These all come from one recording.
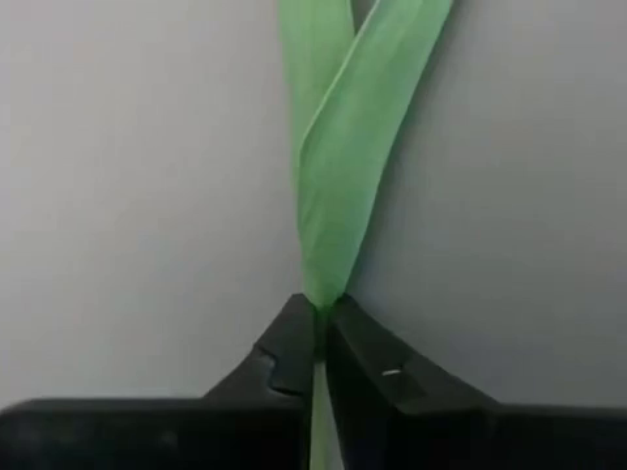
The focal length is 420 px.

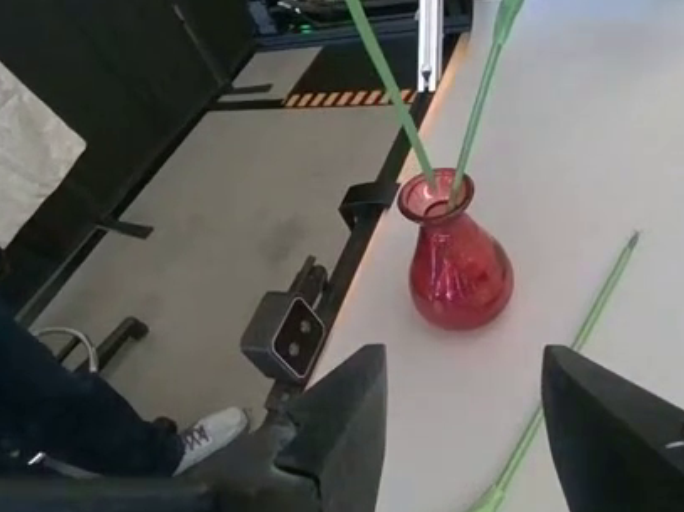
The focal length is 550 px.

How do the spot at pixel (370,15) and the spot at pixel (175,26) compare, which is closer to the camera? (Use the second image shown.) The spot at pixel (370,15).
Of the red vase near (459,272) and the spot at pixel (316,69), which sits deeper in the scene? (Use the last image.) The spot at pixel (316,69).
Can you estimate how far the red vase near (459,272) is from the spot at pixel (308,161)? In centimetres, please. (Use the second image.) 169.3cm.
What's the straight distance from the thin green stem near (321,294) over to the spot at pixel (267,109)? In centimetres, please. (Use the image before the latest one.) 4.4cm.
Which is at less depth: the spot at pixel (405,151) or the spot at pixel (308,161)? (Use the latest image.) The spot at pixel (405,151).
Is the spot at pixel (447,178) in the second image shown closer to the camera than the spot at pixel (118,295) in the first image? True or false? False.
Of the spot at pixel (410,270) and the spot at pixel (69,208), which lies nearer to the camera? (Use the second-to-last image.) The spot at pixel (410,270).
